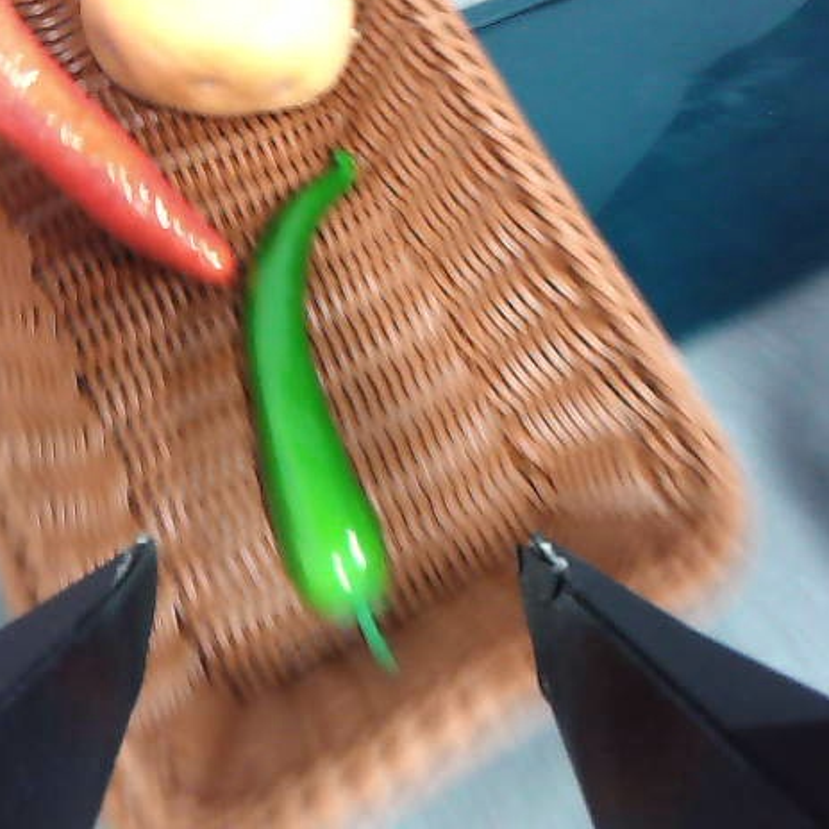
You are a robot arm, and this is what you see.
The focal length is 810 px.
Question: Which way does the rounded orange-yellow fruit at (217, 36) slide in the picture if it's pulled away from the orange-red carrot, left or right?
[A] left
[B] right
Answer: B

Question: If the items were listed from top to bottom as they appear in the image, would the orange-red carrot come after the green pepper at (302, 420)?
[A] yes
[B] no
Answer: B

Question: If this photo were rotated a quarter turn clockwise, would the green pepper at (302, 420) end up below or above the orange-red carrot?
[A] below
[B] above
Answer: A

Question: Where would you grab the rounded orange-yellow fruit at (217, 36), its left or right side, to pull it out toward the nearest side edge of the image?
[A] left
[B] right
Answer: A

